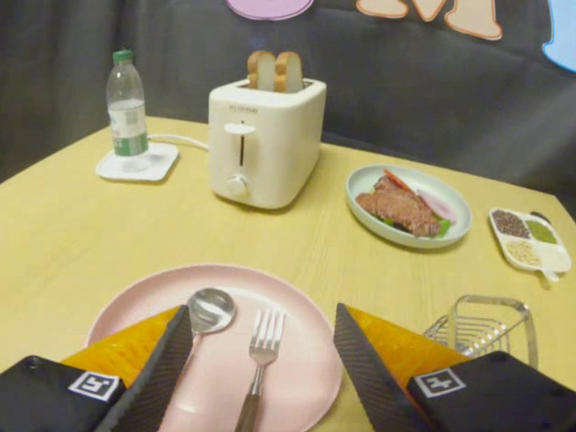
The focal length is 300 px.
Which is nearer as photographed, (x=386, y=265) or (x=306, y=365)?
(x=306, y=365)

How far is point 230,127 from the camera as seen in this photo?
33.5 cm

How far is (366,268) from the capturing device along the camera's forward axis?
0.34 meters

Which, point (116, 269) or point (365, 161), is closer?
point (116, 269)

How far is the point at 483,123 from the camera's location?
574 millimetres

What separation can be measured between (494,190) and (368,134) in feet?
1.13

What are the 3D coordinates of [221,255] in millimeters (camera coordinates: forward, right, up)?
(337, -76, -53)

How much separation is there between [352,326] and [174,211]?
0.33 m

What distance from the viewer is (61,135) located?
2.223 ft

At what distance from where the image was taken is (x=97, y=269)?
289mm

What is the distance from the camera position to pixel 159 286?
0.26 metres

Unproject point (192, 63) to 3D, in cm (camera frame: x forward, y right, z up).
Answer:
(71.8, -26.7, 49.4)

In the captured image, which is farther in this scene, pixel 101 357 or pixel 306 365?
pixel 306 365

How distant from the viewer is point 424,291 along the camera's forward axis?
0.31 m

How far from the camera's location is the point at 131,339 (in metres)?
0.10

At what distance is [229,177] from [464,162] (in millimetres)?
591

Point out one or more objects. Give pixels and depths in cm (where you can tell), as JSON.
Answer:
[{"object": "wire cutlery holder", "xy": [487, 326]}, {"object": "pink plate", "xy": [309, 363], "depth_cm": 22.2}]

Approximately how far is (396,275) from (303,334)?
0.15 m
